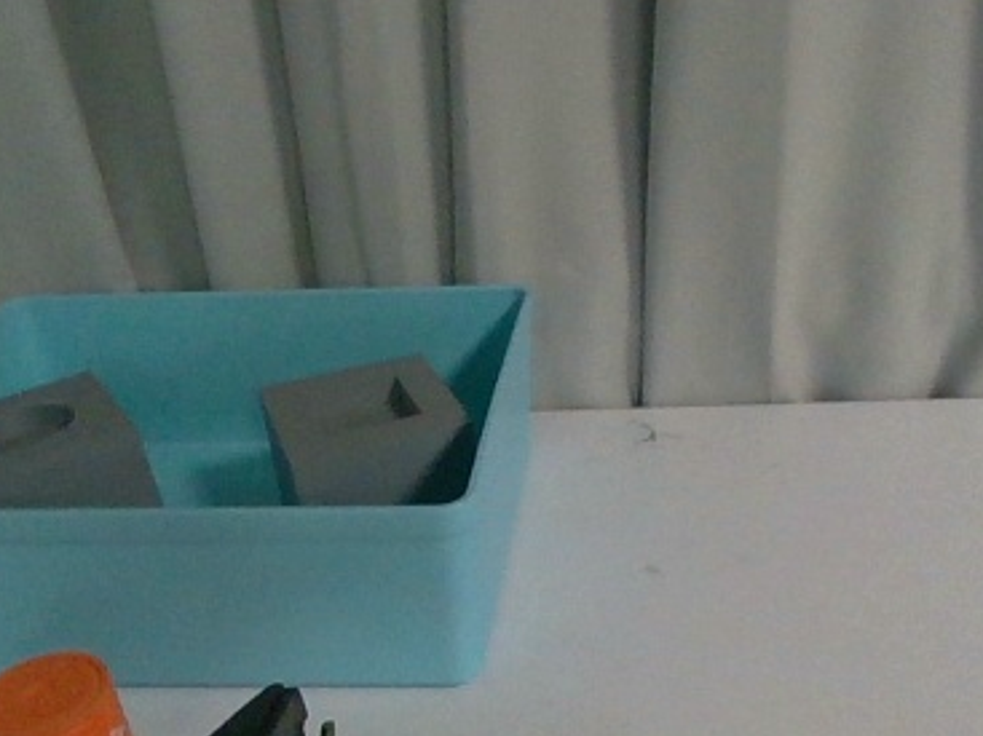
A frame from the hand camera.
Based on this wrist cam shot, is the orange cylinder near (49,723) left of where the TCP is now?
Yes.
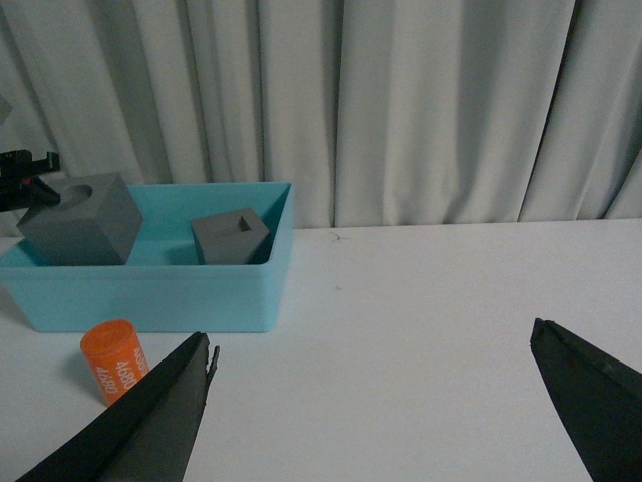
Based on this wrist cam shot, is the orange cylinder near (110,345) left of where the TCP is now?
Yes.
